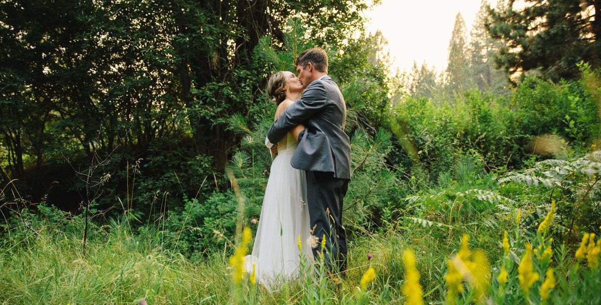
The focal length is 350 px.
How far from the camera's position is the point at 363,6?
6.34 m

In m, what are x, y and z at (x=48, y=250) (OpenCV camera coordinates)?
(-2.09, 0.82, 2.89)

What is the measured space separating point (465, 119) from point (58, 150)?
7629 millimetres

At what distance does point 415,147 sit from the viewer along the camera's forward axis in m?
6.67

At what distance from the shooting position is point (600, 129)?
402 centimetres

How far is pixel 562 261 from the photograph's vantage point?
3.75 ft

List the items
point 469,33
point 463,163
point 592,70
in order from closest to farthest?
1. point 463,163
2. point 592,70
3. point 469,33

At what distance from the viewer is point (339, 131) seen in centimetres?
240

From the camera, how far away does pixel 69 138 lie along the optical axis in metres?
5.83

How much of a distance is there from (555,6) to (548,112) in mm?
4320

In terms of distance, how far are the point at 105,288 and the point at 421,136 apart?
589 cm

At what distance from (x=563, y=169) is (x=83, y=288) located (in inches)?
120

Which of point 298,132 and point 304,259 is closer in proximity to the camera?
point 304,259

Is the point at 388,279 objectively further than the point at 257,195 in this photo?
No

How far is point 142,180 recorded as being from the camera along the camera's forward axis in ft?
18.7

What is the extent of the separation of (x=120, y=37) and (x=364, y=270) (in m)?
4.82

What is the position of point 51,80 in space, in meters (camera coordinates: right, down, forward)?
(-4.29, -1.24, 6.01)

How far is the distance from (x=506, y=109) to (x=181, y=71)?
660 cm

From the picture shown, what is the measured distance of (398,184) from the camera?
209 inches

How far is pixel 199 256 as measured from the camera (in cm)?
379

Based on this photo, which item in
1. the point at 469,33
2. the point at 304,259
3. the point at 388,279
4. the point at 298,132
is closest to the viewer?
the point at 304,259

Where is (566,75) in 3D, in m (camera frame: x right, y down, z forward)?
(7.20, -2.09, 9.43)

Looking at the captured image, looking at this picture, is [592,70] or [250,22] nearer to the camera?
[250,22]
